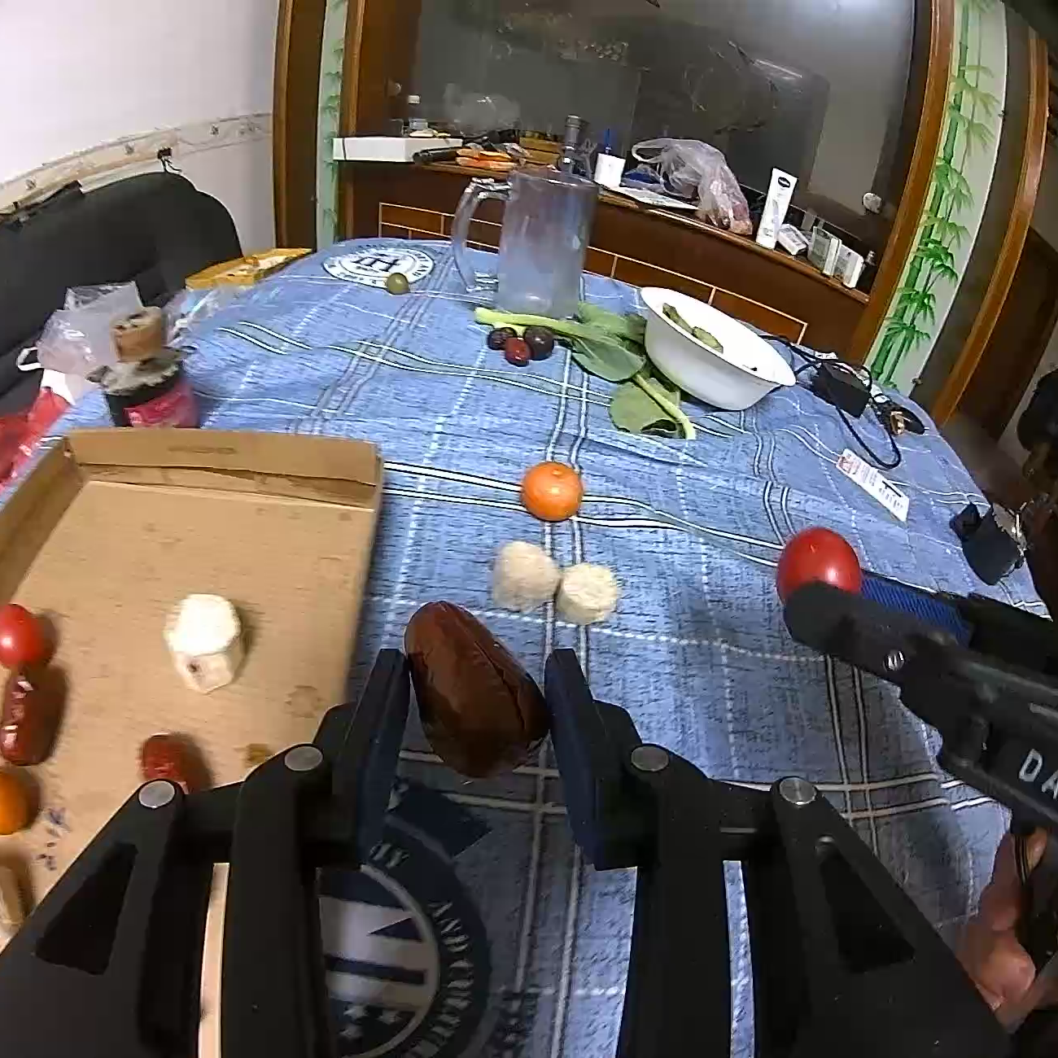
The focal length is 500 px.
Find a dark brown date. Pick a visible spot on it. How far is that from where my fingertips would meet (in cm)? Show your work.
Where the fingertips would meet: pixel (475, 665), depth: about 13.1 cm
Dark brown date: pixel (475, 692), depth: about 10.5 cm
Forward = object depth - fingertip depth = 10.5 - 13.1 = -2.6 cm
Right of the fingertips: about 0.0 cm
Down from the fingertips: about -0.1 cm
Total distance = sqrt(forward^2 + right^2 + down^2) = sqrt((-2.6)^2 + 0.0^2 + (-0.1)^2) = 2.6 cm
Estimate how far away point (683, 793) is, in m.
0.068
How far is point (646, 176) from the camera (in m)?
0.842
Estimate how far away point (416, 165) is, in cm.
87.1
